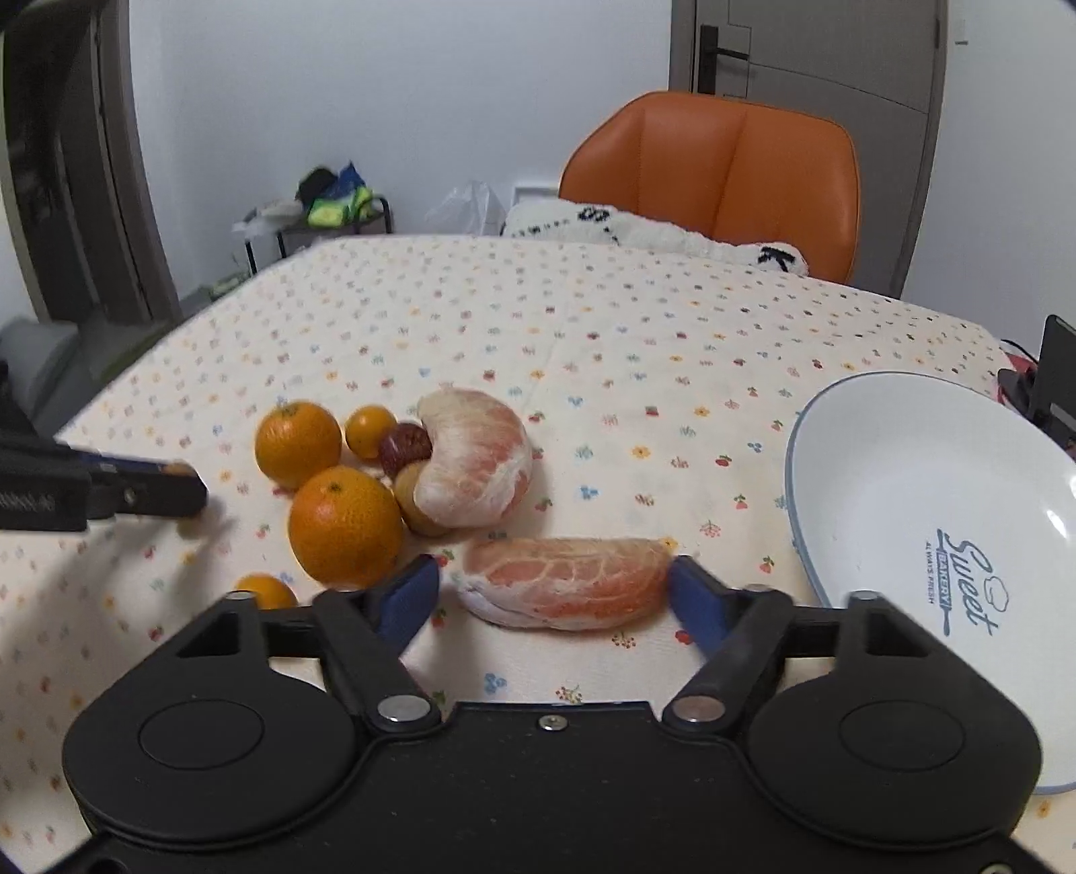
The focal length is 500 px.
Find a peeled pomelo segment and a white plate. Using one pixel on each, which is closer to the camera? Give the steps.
Peeled pomelo segment: at (517, 583), depth: about 14.5 cm
White plate: at (909, 474), depth: about 19.0 cm
Depths: 14.5 < 19.0
Answer: peeled pomelo segment
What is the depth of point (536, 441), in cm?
22.4
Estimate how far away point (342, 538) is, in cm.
14.6
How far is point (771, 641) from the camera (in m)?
0.072
